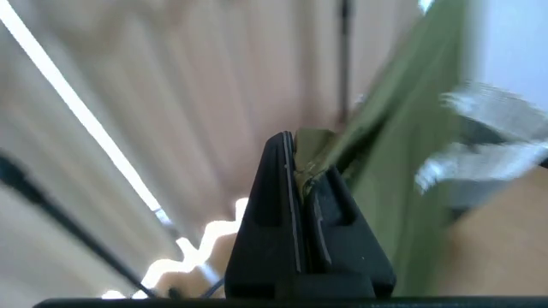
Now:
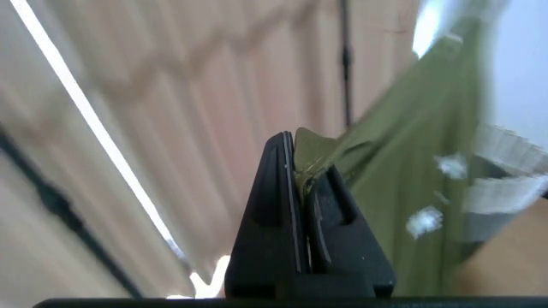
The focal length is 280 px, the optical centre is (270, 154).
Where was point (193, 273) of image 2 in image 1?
[181, 238]
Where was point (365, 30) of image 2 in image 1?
out of view
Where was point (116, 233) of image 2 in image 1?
[94, 201]
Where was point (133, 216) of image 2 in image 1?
[112, 183]
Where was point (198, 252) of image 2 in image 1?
[185, 218]
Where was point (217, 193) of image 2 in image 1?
[202, 158]
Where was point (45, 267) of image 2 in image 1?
[19, 236]
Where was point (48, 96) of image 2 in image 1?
out of view
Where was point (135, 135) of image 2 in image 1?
[107, 94]
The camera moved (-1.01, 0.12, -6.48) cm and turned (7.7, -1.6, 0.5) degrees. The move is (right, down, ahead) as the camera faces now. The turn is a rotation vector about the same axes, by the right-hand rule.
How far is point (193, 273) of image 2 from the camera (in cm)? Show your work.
Match in image 1: (181, 238)
Lens distortion: small
Without the rotation = (181, 238) rotated by (-7.7, 1.6, -0.5) degrees = (186, 281)
Shift in y = 281 - 273 = 8 px, too small to triangulate
Estimated depth ≈ 111.1 cm
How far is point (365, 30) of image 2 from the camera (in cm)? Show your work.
Match in image 1: out of view, so can't triangulate
Estimated depth ≈ 109.7 cm
